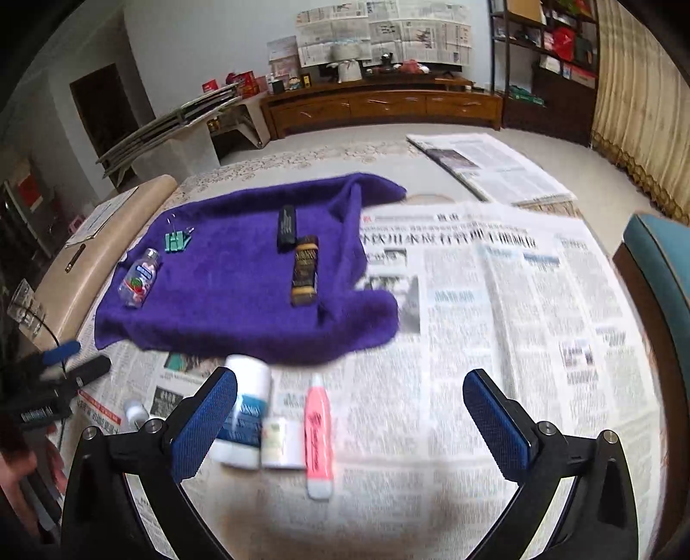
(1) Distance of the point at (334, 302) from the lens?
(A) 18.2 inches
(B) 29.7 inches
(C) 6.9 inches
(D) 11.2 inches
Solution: (C) 6.9 inches
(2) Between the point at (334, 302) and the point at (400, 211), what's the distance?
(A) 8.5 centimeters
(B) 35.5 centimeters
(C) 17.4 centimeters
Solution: (C) 17.4 centimeters
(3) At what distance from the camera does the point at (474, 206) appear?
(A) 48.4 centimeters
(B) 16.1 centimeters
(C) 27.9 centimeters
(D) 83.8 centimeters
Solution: (C) 27.9 centimeters
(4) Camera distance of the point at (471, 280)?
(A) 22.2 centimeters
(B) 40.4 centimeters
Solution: (A) 22.2 centimeters
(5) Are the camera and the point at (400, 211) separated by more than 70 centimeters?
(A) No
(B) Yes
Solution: (A) No
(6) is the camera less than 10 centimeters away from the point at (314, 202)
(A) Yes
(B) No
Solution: (B) No
